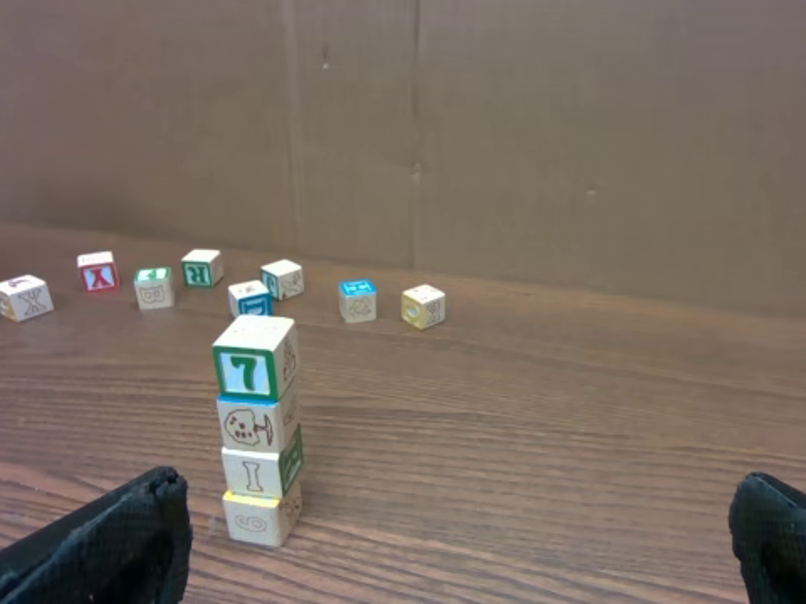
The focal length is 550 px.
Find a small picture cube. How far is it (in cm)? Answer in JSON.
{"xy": [24, 299], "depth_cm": 48.4}
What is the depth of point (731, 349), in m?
0.53
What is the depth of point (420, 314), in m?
0.52
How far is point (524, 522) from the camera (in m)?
0.32
